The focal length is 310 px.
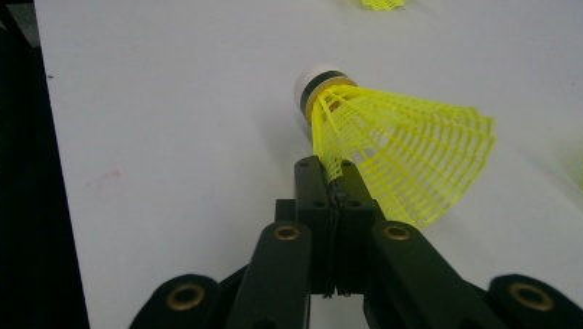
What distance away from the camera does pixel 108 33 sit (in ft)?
0.620

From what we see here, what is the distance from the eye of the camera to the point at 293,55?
0.661ft

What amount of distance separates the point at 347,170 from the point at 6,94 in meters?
0.178

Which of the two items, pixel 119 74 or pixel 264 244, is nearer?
pixel 264 244

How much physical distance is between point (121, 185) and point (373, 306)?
4.49 inches

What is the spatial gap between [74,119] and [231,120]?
0.074 metres

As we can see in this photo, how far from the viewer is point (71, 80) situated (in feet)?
0.538

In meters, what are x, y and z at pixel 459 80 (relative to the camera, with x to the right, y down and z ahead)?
(0.115, -0.058, 0.211)

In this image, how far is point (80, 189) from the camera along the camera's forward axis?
13.1 centimetres

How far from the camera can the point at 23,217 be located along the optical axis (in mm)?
124

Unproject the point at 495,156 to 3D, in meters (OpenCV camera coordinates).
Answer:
(0.115, -0.005, 0.174)

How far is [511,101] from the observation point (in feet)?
0.672

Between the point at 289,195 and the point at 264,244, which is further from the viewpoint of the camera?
the point at 289,195

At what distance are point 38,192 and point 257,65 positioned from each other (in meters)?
0.127

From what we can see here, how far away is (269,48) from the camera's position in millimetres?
203

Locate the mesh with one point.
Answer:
(393, 146)

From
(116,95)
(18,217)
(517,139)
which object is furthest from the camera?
(517,139)

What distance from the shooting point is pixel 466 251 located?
139mm
